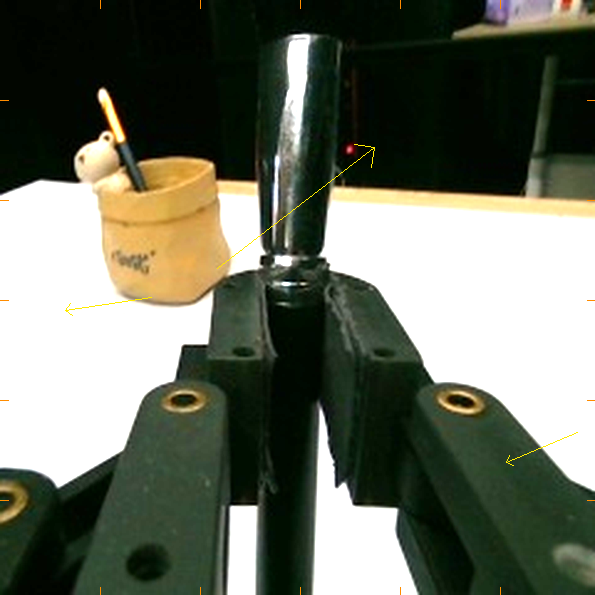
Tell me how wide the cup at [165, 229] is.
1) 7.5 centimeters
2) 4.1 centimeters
1) 7.5 centimeters
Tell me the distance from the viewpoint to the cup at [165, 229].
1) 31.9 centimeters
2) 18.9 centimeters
1) 31.9 centimeters
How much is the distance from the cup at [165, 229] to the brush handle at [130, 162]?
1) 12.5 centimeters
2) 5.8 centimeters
2) 5.8 centimeters
